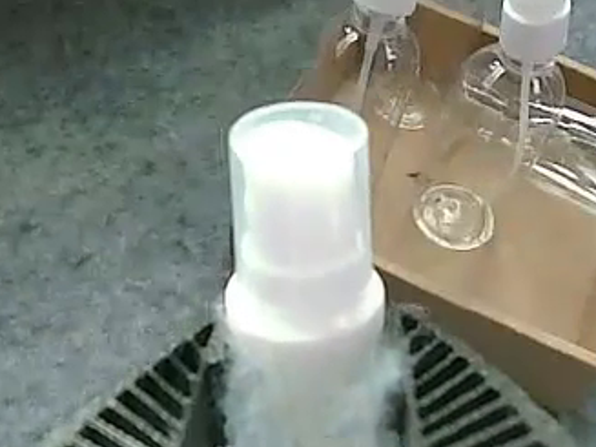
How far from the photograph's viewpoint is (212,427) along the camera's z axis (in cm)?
11.9

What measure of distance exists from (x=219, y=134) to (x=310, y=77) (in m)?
0.053

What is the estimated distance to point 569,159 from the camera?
398 mm

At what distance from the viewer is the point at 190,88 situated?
1.304 ft

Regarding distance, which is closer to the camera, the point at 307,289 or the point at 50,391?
the point at 307,289

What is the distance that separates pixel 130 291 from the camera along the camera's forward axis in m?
0.329

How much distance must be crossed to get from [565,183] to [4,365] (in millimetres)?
261

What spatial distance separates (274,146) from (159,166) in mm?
269

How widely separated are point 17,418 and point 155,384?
0.202m

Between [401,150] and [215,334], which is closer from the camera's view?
[215,334]

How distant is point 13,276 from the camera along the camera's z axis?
1.072 ft

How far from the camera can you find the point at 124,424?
0.352 ft

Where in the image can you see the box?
[496, 320]

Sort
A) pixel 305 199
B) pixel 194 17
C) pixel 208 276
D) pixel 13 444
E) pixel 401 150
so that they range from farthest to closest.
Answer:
1. pixel 194 17
2. pixel 401 150
3. pixel 208 276
4. pixel 13 444
5. pixel 305 199

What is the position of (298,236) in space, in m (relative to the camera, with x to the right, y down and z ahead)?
(0.000, 0.002, 0.106)

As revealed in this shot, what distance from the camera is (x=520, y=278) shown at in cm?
35.7

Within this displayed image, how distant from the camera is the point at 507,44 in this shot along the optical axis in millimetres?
284

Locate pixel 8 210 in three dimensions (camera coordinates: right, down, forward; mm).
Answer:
(-121, -5, 344)
